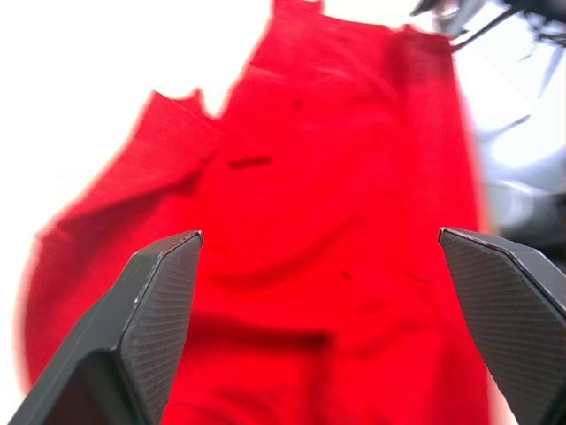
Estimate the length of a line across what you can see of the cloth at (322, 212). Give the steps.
Real size ≈ 29.5 cm
Endpoints: (65, 212), (476, 212)
Apparent size = 476 − 65 = 411 px
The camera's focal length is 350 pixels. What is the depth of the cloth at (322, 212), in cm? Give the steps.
Distance = focal length × real size ÷ apparent size = 350 × 29.5 ÷ 411 = 25.1 cm
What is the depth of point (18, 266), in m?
0.182
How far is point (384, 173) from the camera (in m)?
0.276
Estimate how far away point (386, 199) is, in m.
0.259
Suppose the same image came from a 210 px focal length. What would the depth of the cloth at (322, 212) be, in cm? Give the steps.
Distance = focal length × real size ÷ apparent size = 210 × 29.5 ÷ 411 = 15.1 cm
